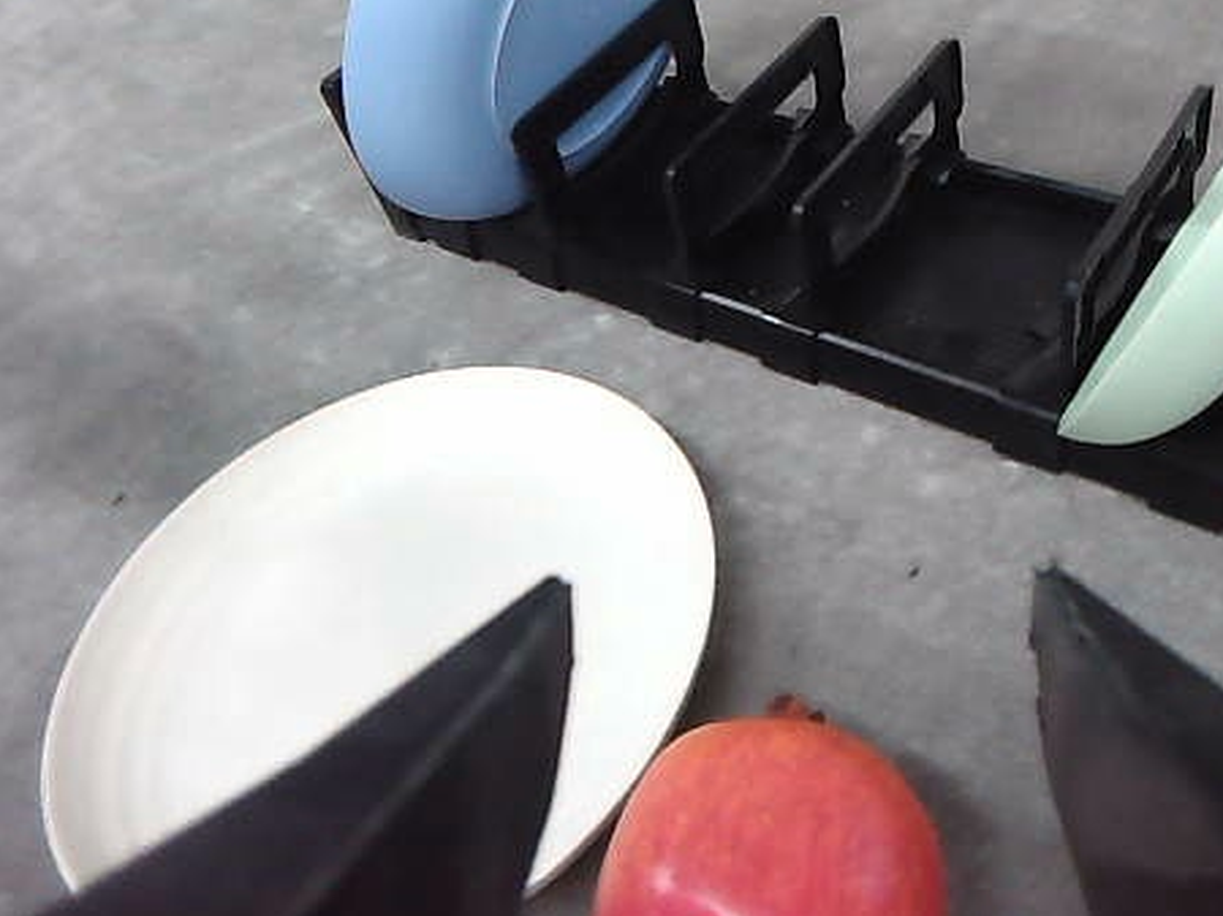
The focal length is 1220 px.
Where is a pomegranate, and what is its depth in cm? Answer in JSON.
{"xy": [770, 852], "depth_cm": 24.6}
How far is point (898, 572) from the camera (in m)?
0.37
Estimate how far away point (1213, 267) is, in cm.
25.3
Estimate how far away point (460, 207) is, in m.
0.46
